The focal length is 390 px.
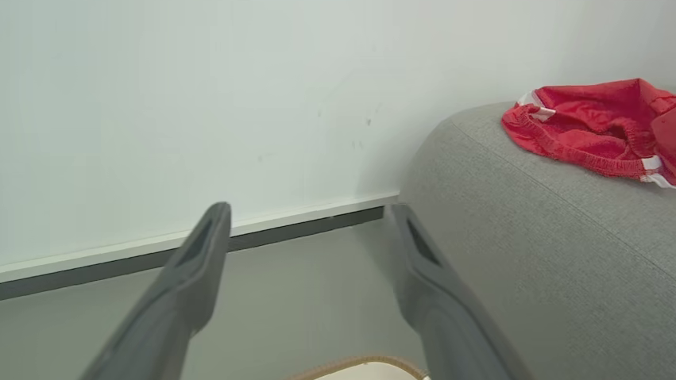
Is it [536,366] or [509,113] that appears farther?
[509,113]

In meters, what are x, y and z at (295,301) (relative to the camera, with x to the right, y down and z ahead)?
(-0.072, 0.192, 0.656)

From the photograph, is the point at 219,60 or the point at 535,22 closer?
the point at 219,60

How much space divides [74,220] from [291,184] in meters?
0.355

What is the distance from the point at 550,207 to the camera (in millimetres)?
472

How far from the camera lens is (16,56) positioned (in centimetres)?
41.3

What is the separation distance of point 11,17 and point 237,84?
0.276m

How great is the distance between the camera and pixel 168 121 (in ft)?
1.763

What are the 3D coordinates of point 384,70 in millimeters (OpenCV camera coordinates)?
(79, -204, 663)

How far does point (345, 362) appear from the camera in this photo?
0.424 meters

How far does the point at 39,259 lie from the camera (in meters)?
0.551

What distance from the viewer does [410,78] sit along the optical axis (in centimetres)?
69.6

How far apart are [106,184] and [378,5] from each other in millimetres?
491

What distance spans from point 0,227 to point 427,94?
0.731 meters

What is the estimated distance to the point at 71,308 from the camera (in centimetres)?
56.2

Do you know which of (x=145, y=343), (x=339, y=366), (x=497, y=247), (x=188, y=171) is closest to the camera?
(x=145, y=343)

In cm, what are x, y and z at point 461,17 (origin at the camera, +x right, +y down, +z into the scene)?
(21.2, -29.6, 67.8)

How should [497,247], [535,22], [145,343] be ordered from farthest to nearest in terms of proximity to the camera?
[535,22] > [497,247] > [145,343]

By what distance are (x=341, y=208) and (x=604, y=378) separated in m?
0.482

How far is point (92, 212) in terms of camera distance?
1.813 feet

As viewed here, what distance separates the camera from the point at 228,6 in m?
0.498

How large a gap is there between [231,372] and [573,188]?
0.509 metres

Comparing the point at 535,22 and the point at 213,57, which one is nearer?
the point at 213,57
